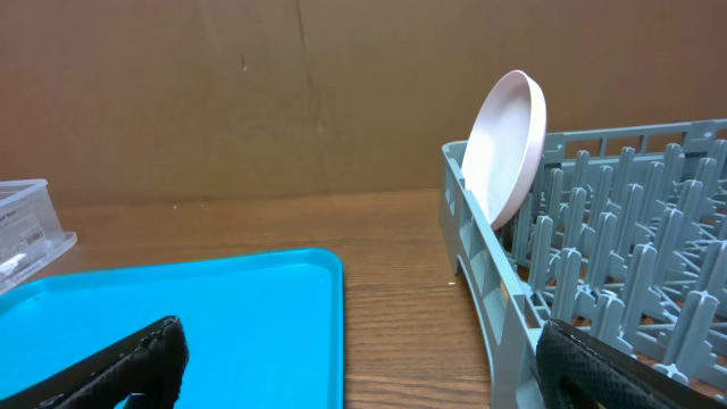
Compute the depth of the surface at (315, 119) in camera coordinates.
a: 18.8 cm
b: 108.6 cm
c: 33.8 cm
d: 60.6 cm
d
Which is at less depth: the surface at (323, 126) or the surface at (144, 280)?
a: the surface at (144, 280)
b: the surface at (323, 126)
a
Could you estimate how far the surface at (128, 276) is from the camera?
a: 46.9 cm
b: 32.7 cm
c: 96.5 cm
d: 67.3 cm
a
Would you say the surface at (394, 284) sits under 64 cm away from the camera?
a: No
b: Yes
b
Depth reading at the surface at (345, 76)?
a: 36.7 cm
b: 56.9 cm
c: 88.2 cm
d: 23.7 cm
b
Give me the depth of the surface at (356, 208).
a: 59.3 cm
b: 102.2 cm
a
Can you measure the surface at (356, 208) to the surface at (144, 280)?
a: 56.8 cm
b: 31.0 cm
b
